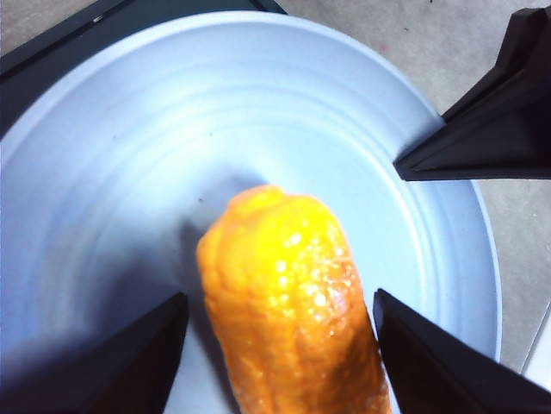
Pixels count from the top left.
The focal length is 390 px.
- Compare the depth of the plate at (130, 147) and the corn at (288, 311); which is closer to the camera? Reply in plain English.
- Of the plate at (130, 147) and the corn at (288, 311), the one in front from the camera's view is the corn.
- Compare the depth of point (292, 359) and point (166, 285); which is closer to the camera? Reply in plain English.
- Of point (292, 359) and point (166, 285), the one in front from the camera's view is point (292, 359).
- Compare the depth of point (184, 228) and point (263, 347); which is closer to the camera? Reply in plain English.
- Of point (184, 228) and point (263, 347), the one in front from the camera's view is point (263, 347).
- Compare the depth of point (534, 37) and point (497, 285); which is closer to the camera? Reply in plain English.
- Of point (534, 37) and point (497, 285), the one in front from the camera's view is point (534, 37).
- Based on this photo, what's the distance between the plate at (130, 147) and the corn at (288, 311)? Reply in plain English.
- Going straight from the plate at (130, 147) to the corn at (288, 311) covers 80 mm.
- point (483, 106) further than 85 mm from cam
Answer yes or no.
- yes
